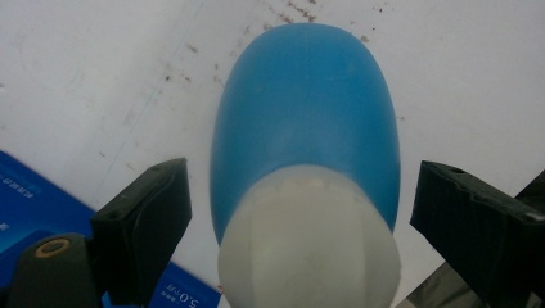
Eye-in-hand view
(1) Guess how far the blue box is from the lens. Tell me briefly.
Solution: From the viewpoint of this photo, the blue box is 22.5 cm away.
